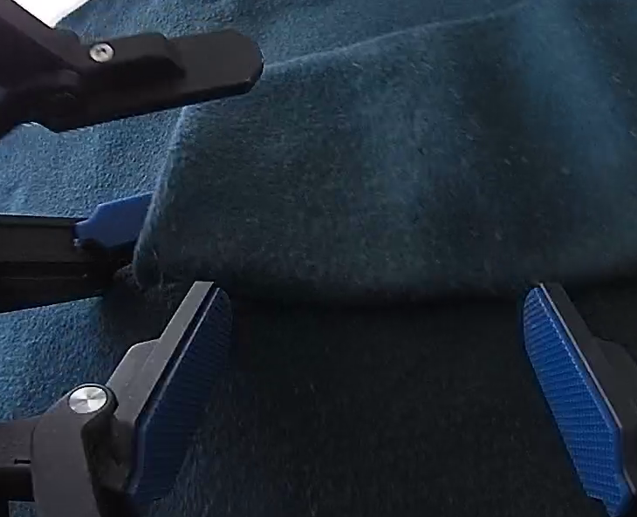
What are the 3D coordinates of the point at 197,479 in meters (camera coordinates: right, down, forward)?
(-0.037, 0.068, 0.152)

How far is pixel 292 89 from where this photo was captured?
173 millimetres

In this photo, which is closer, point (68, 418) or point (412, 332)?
point (68, 418)

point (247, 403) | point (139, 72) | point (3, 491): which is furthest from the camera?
point (247, 403)

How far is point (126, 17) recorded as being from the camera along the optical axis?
0.315 m

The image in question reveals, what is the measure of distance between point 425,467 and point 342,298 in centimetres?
5.2

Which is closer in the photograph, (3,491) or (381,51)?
(3,491)

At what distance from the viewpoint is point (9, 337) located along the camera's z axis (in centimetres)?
21.3

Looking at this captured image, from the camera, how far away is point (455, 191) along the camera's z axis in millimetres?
147

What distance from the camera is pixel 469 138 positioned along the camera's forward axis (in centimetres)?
15.2

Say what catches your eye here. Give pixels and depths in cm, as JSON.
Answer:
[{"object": "dark teal knit sweater", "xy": [478, 462], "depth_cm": 12.6}]

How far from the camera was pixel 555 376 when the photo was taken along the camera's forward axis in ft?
0.310

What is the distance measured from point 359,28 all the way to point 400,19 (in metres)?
0.019

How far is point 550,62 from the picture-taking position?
0.510 ft

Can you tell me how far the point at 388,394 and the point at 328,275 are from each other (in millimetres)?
37

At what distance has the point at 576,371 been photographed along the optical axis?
83 millimetres

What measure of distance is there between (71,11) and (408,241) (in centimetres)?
35.6

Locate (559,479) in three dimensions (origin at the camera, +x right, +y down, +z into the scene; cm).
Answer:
(5.6, 5.7, 11.6)
